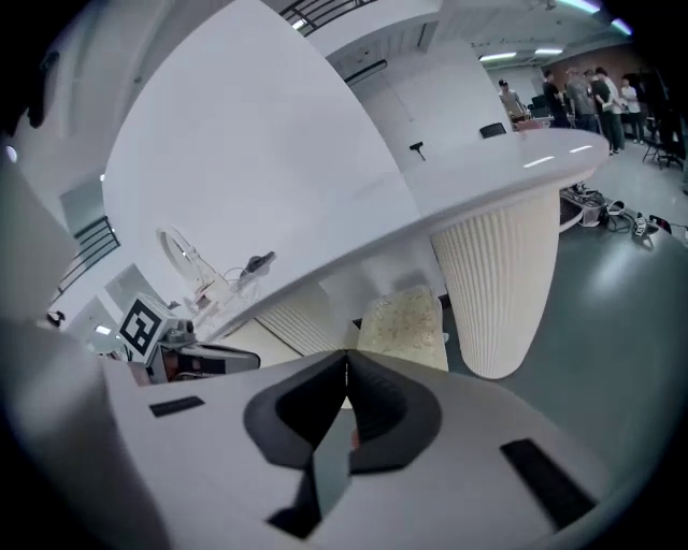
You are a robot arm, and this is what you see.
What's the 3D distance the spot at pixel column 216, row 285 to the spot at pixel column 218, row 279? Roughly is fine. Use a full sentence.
The straight-line distance between the spot at pixel column 216, row 285 and the spot at pixel column 218, row 279 is 5 cm.
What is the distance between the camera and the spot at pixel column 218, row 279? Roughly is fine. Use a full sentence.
The estimated depth of the spot at pixel column 218, row 279 from the camera is 99 cm.
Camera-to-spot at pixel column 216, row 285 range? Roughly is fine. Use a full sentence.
The spot at pixel column 216, row 285 has a depth from the camera of 99 cm.
